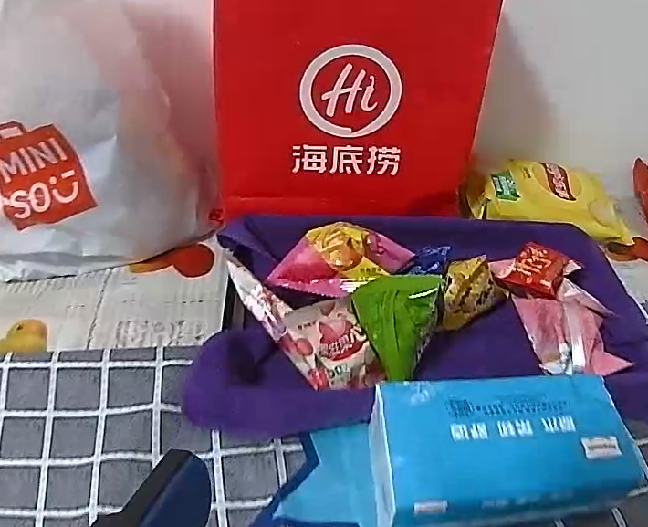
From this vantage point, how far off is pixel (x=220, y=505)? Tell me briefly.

About 32.2 cm.

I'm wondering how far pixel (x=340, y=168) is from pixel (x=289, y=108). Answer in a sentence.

The distance is about 7.4 cm.

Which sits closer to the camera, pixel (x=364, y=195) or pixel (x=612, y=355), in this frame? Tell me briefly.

Pixel (x=612, y=355), I think.

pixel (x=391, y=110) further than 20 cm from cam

yes

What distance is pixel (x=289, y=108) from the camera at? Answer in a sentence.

The camera is 45.9 cm from pixel (x=289, y=108).

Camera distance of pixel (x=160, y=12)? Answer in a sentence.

It's roughly 49.4 cm from the lens.

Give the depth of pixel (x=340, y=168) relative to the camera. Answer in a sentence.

It's roughly 49.6 cm from the lens.

